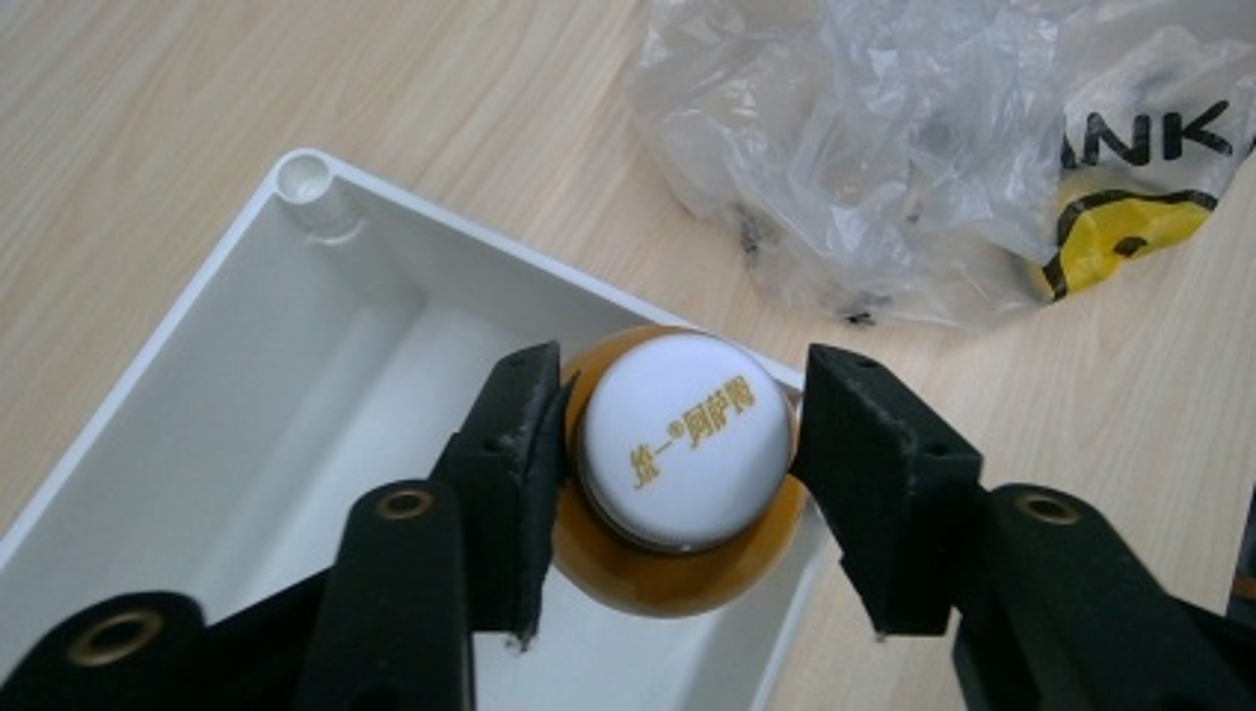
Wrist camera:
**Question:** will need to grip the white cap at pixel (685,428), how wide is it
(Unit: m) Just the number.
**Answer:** 0.029

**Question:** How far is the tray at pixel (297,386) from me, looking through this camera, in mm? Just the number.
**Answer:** 247

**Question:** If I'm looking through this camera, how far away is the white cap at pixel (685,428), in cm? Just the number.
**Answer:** 8.8

